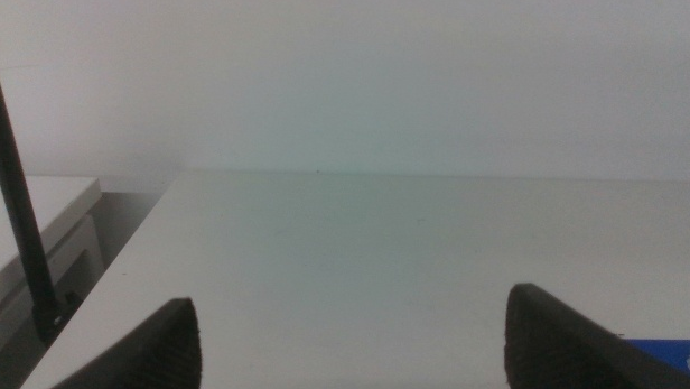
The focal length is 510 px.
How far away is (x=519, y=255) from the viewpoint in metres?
0.487

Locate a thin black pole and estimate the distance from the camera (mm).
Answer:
(16, 186), 434 mm

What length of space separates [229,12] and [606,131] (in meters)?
0.474

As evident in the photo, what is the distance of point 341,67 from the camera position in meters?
0.604

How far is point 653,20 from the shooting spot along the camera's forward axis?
1.868 feet

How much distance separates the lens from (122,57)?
0.609 m

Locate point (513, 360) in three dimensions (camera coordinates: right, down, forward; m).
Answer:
(0.038, 0.037, 0.114)

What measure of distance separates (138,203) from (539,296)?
67.0 centimetres

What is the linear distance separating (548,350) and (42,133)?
713 millimetres

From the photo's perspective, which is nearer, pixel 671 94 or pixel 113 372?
pixel 113 372

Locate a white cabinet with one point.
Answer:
(66,206)

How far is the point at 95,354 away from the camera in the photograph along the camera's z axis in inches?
14.30

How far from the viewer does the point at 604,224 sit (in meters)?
0.542

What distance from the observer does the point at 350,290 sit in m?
0.433

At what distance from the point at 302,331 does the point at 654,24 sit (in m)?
0.515

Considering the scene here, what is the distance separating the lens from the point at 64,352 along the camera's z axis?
364 mm

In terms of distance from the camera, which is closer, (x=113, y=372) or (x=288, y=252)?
(x=113, y=372)

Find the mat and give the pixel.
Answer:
[664,353]

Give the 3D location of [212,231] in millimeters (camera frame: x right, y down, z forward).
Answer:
(-137, 38, 525)

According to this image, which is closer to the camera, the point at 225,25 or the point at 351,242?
the point at 351,242
